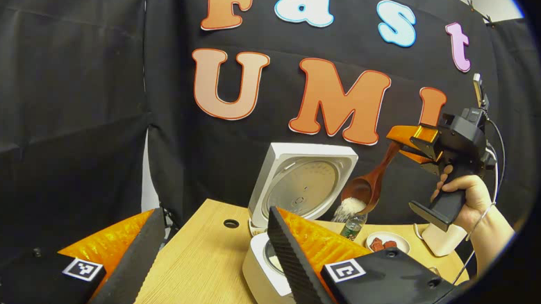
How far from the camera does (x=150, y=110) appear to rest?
87.3 cm

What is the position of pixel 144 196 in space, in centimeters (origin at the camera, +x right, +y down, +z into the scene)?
(-64.6, 28.9, 101.7)

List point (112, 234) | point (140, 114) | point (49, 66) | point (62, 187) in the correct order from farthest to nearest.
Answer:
point (140, 114) → point (62, 187) → point (49, 66) → point (112, 234)

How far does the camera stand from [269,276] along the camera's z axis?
0.379m

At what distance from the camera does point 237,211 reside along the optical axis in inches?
34.46

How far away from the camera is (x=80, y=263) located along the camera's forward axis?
0.187 feet

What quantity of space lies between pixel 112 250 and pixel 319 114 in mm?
793

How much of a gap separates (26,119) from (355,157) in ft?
2.669

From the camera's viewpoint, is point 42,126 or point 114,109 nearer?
point 42,126

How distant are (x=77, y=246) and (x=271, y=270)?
40.5 cm

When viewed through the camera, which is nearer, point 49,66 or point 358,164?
point 49,66

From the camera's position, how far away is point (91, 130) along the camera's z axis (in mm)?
544

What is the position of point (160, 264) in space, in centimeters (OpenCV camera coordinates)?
(-26.7, 36.4, 47.8)

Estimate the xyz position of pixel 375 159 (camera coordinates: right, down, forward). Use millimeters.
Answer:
(431, 47, 836)

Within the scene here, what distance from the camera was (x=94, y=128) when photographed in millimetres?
560

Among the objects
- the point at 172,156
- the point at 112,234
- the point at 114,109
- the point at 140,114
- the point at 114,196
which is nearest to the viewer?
the point at 112,234

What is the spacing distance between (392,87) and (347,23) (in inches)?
12.64

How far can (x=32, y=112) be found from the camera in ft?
0.980

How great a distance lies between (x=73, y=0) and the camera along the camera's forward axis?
0.982 feet

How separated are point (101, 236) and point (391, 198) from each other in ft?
3.415

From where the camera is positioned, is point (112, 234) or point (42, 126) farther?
point (42, 126)

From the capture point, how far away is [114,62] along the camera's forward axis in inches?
23.49

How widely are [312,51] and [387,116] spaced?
0.406m
